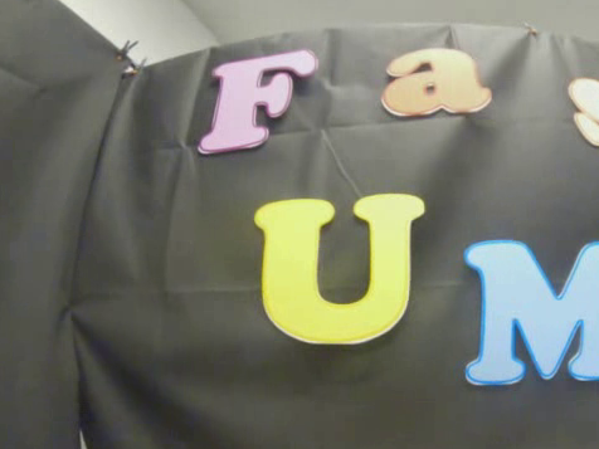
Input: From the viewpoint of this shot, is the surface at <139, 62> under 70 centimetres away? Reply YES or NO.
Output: NO
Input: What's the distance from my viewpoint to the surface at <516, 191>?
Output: 0.783 metres
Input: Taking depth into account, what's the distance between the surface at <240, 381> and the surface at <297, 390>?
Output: 0.131 metres
